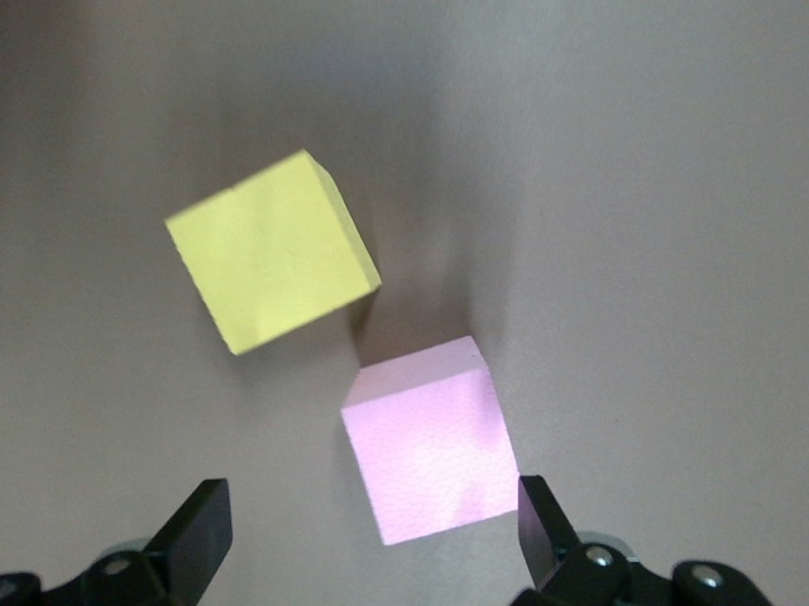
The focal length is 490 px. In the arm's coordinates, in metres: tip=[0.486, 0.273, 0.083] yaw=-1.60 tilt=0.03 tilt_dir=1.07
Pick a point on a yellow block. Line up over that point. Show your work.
Yellow block: pixel (269, 250)
Going straight down, the gripper lands at: (380, 452)
Error right in the picture ≈ -0.041 m
Error up in the picture ≈ 0.079 m
Picture right, in the arm's axes = (cos(yaw), sin(yaw)) = (cos(-1.60), sin(-1.60)) = (-0.029, -1.000)
Picture up, in the arm's axes = (-sin(yaw), cos(yaw)) = (1.000, -0.029)
Move = error right × picture right + error up × picture up = -0.041 × (-0.029, -1.000) + 0.079 × (1.000, -0.029) = (0.080, 0.039) m
New position = tip + move = (0.486, 0.273) + (0.080, 0.039) = (0.566, 0.312) m
Distance to move = √(0.080² + 0.039²) = 0.089 m
Lined up already (within 0.02 m)? 0.089 ≥ 0.02, so no
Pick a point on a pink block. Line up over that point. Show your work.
Pink block: pixel (432, 456)
Going straight down, the gripper lands at: (380, 452)
Error right in the picture ≈ 0.020 m
Error up in the picture ≈ -0.001 m
Picture right, in the arm's axes = (cos(yaw), sin(yaw)) = (cos(-1.60), sin(-1.60)) = (-0.029, -1.000)
Picture up, in the arm's axes = (-sin(yaw), cos(yaw)) = (1.000, -0.029)
Move = error right × picture right + error up × picture up = 0.020 × (-0.029, -1.000) + (-0.001) × (1.000, -0.029) = (-0.002, -0.020) m
New position = tip + move = (0.486, 0.273) + (-0.002, -0.020) = (0.484, 0.253) m
Distance to move = √((-0.002)² + (-0.020)²) = 0.02010 m
Lined up already (within 0.02 m)? 0.02010 ≥ 0.02, so no
